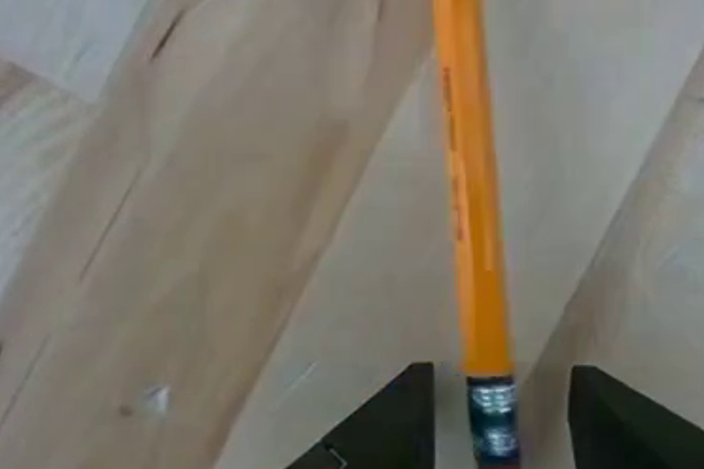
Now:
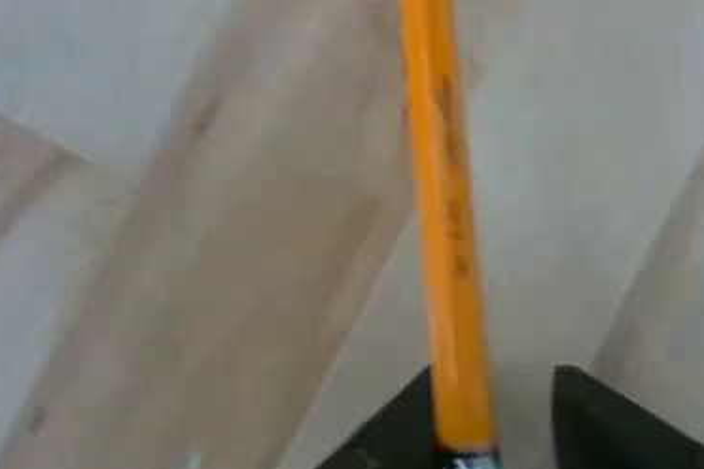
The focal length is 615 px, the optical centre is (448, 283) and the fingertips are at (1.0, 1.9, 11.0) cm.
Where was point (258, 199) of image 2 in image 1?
[223, 121]
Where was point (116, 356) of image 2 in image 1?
[78, 283]
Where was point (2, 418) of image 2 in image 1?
out of view
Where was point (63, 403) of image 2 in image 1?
[25, 332]
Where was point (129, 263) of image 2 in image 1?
[89, 186]
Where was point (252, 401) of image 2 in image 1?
[220, 334]
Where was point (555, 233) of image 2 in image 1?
[536, 158]
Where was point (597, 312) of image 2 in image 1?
[579, 242]
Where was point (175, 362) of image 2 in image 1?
[139, 290]
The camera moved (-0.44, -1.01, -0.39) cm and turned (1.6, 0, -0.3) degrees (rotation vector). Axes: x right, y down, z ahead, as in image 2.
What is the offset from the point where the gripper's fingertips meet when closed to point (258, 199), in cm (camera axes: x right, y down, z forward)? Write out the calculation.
In image 1: (223, 121)
Lens distortion: small
Corrected for the turn = (223, 121) rotated by (-1.6, 0, 0.3) degrees = (225, 138)
Shift in y = 138 - 199 = -61 px
Pixels from centre = 138 - 283 = -145 px
Depth = (focal length × move down - pixels from centre × move ahead) / shift = (615 × (-1.01) - (-145) × (-0.39)) / (-61) = (-621.15 - 56.55) / (-61) = -677.7 / (-61) = 11.1 cm
Right of the camera = (x - centre x) × depth / focal length = (258 - 448) × 11.1 / 615 = -3.4 cm
Down from the camera = (y - centre y) × depth / focal length = (199 - 283) × 11.1 / 615 = -1.5 cm
Offset = (right, down, depth) - fingertips = (-3.4, -1.5, 11.1) - (1.0, 1.9, 11.0) = (-4.4, -3.4, 0.1) cm
Would the fingertips close on that exact spot? no
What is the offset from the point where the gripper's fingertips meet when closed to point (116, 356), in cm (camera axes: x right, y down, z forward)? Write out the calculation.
In image 1: (78, 283)
Lens distortion: small
Corrected for the turn = (78, 283) rotated by (-1.6, 0, 0.3) degrees = (78, 298)
Shift in y = 298 - 356 = -58 px
Pixels from centre = 298 - 283 = 15 px
Depth = (focal length × move down - pixels from centre × move ahead) / shift = (615 × (-1.01) - 15 × (-0.39)) / (-58) = (-621.15 - (-5.85)) / (-58) = -615.3 / (-58) = 10.6 cm
Right of the camera = (x - centre x) × depth / focal length = (116 - 448) × 10.6 / 615 = -5.7 cm
Down from the camera = (y - centre y) × depth / focal length = (356 - 283) × 10.6 / 615 = 1.3 cm
Offset = (right, down, depth) - fingertips = (-5.7, 1.3, 10.6) - (1.0, 1.9, 11.0) = (-6.7, -0.6, -0.4) cm
Would the fingertips close on that exact spot? no
